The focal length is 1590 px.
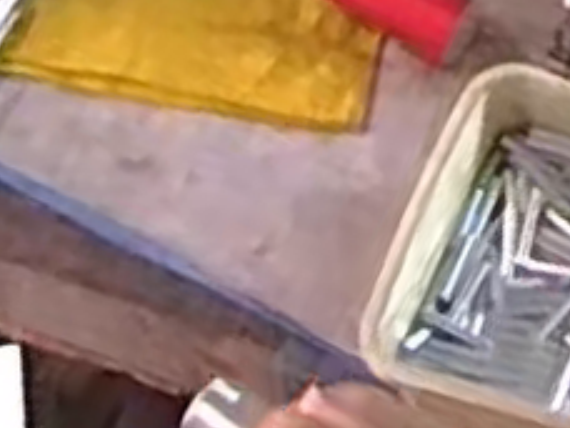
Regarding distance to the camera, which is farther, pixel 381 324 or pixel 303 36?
pixel 303 36

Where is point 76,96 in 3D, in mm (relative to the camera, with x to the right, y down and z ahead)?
(-84, -48, 667)

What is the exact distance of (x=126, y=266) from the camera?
24.73 inches

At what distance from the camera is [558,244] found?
0.594 meters

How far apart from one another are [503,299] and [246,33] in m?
0.173

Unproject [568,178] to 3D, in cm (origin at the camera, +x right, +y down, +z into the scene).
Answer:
(10.9, -1.4, 60.3)

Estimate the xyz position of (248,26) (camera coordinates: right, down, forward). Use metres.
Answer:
(-0.015, -0.079, 0.678)

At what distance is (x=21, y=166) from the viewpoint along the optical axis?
0.655m

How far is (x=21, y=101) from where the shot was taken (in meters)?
0.668

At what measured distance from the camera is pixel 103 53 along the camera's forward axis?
0.676 m

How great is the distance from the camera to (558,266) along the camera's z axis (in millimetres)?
591

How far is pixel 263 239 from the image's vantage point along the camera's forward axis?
61.7 cm

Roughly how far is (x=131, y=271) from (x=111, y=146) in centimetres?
5.7

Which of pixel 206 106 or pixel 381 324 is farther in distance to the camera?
pixel 206 106

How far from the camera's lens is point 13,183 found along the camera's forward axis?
65.3 centimetres

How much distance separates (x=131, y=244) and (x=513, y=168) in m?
0.152

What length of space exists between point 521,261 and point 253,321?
0.103m

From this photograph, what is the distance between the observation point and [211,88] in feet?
2.170

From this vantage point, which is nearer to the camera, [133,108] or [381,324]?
[381,324]

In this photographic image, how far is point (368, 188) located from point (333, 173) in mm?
16

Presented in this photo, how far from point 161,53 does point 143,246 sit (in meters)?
0.090
